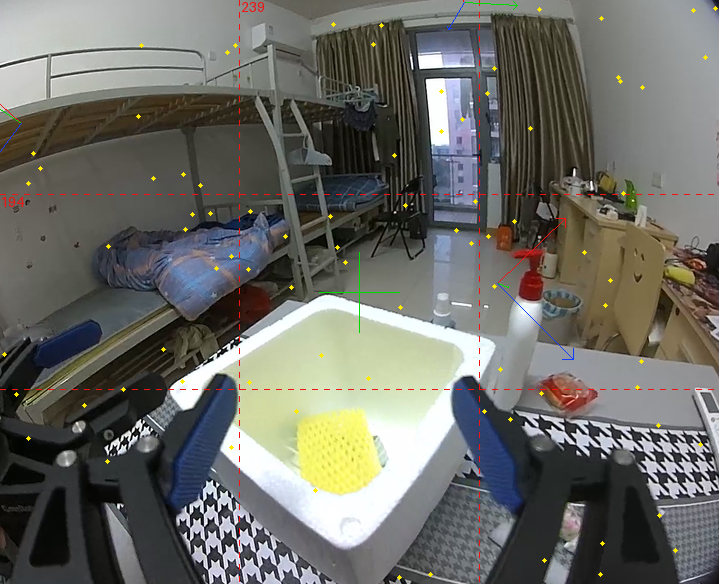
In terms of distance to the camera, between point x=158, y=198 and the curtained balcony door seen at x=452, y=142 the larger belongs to the curtained balcony door seen at x=452, y=142.
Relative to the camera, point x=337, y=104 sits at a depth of 8.1 ft.
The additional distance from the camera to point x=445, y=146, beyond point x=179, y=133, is 4.8 ft.
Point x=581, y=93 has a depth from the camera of 7.7 ft.
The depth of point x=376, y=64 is 10.4 ft.
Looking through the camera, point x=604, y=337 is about 3.9 ft away.
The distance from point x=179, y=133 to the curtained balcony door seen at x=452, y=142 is 9.9 ft.
